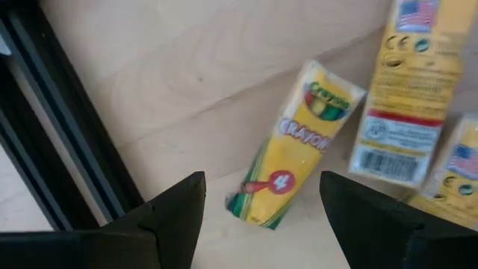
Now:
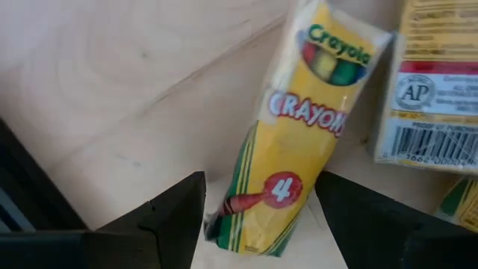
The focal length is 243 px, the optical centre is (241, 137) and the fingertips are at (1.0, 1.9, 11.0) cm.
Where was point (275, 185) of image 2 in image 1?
[277, 178]
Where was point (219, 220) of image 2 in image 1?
[237, 196]
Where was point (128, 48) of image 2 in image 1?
[190, 73]
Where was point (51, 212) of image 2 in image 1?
[120, 179]
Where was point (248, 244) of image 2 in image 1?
[253, 216]
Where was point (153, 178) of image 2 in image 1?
[192, 163]
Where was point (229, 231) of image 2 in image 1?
[242, 205]
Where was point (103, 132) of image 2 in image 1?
[162, 127]
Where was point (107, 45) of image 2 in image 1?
[175, 70]
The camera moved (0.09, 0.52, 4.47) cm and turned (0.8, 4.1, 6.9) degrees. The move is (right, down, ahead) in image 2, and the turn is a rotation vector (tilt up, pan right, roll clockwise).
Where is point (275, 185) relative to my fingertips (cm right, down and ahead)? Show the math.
Match in image 1: (277, 178)
Lens distortion: small, but there's too little parallax to triangulate reliably
Depth ≈ 8.3 cm
Right of the camera = (x - centre x) * depth / focal length = (275 - 241) * 8.3 / 243 = 1.2 cm
Down from the camera = (y - centre y) * depth / focal length = (185 - 137) * 8.3 / 243 = 1.6 cm
Offset = (right, down, depth) - fingertips = (1.2, 1.6, 8.3) - (1.0, 1.9, 11.0) = (0.2, -0.3, -2.7) cm
Would closing now pinch that exact spot? maybe
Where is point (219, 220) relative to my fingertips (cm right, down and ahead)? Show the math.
Match in image 1: (237, 196)
Lens distortion: small
With the camera's turn undone = (237, 196) rotated by (-0.8, -4.1, -6.9) degrees = (227, 201)
Disparity in y = 201 - 220 = -19 px
Pixels from centre = 201 - 137 = 64 px
Depth = (focal length * move down - pixels from centre * move ahead) / disparity = (243 * 0.52 - 64 * 4.47) / (-19) = (126.36 - 286.08) / (-19) = -159.72 / (-19) = 8.4 cm
Right of the camera = (x - centre x) * depth / focal length = (219 - 241) * 8.4 / 243 = -0.8 cm
Down from the camera = (y - centre y) * depth / focal length = (220 - 137) * 8.4 / 243 = 2.9 cm
Offset = (right, down, depth) - fingertips = (-0.8, 2.9, 8.4) - (1.0, 1.9, 11.0) = (-1.8, 1.0, -2.6) cm
Would closing now pinch that exact spot? maybe
